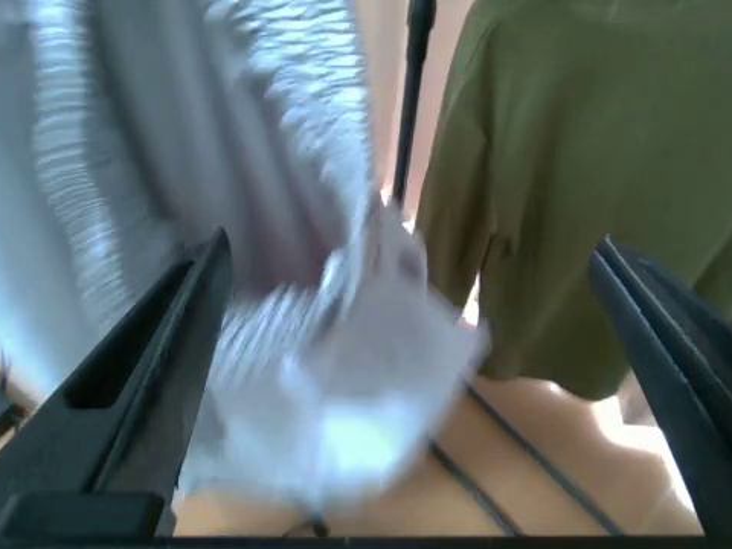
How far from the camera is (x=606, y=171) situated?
43.2 cm

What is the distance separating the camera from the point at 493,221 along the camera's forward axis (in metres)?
0.510

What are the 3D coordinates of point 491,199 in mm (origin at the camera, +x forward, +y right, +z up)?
(489, 125, 75)

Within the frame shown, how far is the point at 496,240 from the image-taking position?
52.5cm

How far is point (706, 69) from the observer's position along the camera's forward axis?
36.2 cm

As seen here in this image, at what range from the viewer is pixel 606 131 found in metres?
0.408

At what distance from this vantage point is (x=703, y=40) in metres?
0.349

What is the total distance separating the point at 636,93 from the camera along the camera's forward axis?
0.382 metres

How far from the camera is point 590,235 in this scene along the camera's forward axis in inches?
18.99

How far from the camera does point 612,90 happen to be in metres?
0.384
